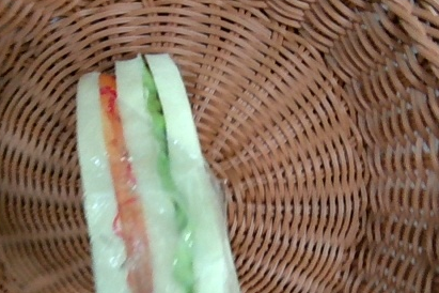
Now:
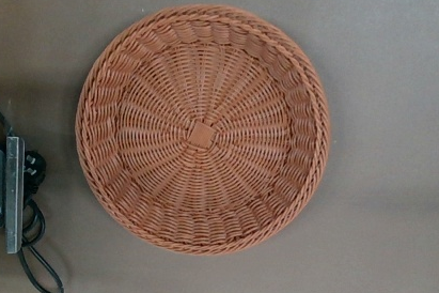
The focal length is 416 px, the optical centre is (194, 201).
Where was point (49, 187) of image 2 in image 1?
out of view
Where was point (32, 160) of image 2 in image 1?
out of view
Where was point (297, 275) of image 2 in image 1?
out of view
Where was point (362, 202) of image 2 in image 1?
out of view
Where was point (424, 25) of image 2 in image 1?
out of view
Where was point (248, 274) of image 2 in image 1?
out of view
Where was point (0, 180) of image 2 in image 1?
out of view
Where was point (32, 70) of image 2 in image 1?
out of view
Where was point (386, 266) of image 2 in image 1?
out of view
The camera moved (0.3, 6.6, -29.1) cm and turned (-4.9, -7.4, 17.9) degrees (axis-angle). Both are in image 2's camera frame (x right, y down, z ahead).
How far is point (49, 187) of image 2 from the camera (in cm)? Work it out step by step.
Same point in image 1: out of view, so can't triangulate
Depth by eye ≈ 57.4 cm
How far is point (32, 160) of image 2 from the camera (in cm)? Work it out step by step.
Same point in image 1: out of view, so can't triangulate
Depth by eye ≈ 53.8 cm
